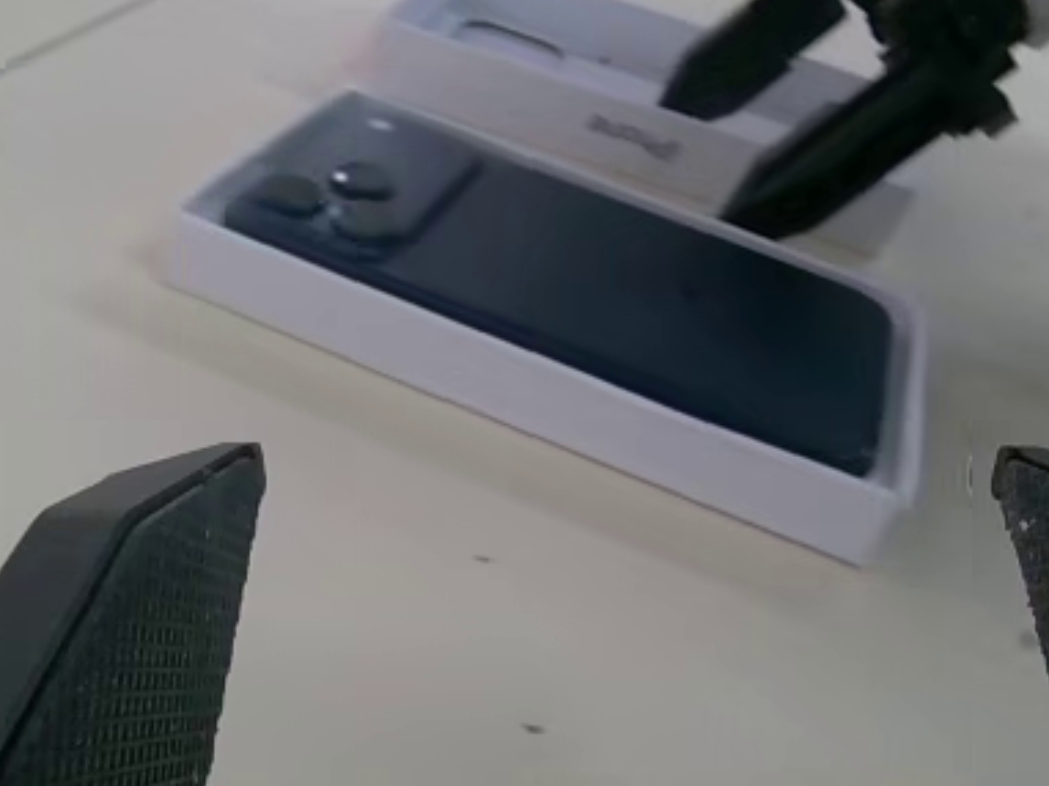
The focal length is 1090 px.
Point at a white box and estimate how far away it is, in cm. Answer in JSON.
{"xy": [561, 89], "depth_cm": 35.1}
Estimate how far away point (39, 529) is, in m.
0.075
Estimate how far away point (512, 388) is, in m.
0.234
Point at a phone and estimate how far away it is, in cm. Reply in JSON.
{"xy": [347, 191], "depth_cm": 26.0}
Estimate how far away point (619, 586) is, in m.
0.206
